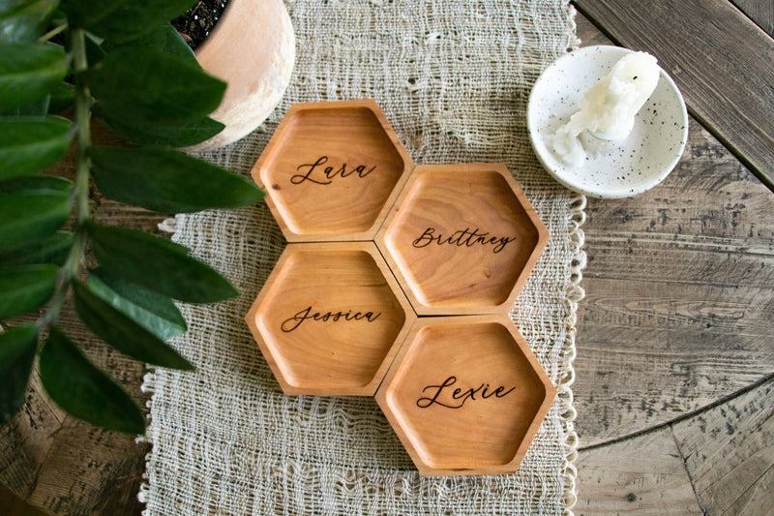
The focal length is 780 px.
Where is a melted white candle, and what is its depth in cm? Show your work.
Location: (609, 106)
Edge pixels: (560, 157), (655, 58)
Apparent span = sqrt((655 - 560)^2 + (157 - 58)^2) = 137 px
Physical span ≈ 8.3 cm
Depth = focal length * physical span / apparent span = 780 * 8.3 / 137 = 47.3 cm
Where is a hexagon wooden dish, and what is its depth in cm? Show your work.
Location: (465, 396)
Edge pixels: (396, 357), (535, 433)
Apparent span = sqrt((535 - 396)^2 + (433 - 357)^2) = 158 px
Physical span ≈ 10.0 cm
Depth = focal length * physical span / apparent span = 780 * 10.0 / 158 = 49.4 cm
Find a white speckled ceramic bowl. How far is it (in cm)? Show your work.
Location: (610, 156)
Edge pixels: (535, 84), (672, 167)
Apparent span = sqrt((672 - 535)^2 + (167 - 84)^2) = 160 px
Physical span ≈ 10.3 cm
Depth = focal length * physical span / apparent span = 780 * 10.3 / 160 = 50.2 cm
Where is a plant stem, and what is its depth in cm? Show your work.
Location: (79, 183)
Edge pixels: (53, 322), (82, 29)
Apparent span = sqrt((82 - 53)^2 + (322 - 29)^2) = 294 px
Physical span ≈ 12.6 cm
Depth = focal length * physical span / apparent span = 780 * 12.6 / 294 = 33.4 cm
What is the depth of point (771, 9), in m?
0.536
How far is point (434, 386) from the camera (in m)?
0.493
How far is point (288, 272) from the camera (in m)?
0.506
